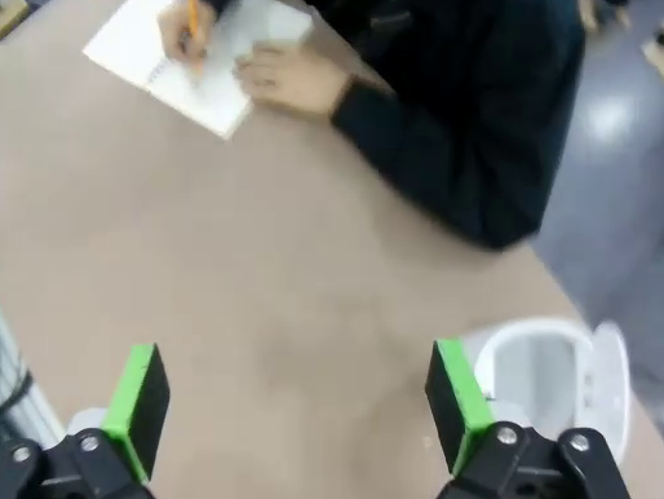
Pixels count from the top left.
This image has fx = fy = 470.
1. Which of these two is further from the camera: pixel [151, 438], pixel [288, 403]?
Pixel [288, 403]
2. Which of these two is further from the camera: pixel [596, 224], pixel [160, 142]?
Pixel [596, 224]
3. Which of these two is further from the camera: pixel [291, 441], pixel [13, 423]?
Pixel [13, 423]
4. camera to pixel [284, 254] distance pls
Approximately 55.1 centimeters
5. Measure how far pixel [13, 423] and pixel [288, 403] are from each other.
Approximately 52.7 centimeters
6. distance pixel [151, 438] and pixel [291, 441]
Approximately 42.2 centimeters
